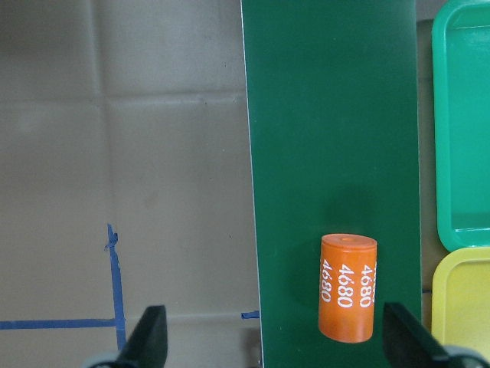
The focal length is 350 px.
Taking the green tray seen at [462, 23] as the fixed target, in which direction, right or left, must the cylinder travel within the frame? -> right
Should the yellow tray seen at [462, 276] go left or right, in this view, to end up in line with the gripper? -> left
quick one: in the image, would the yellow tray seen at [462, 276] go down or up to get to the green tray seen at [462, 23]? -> up
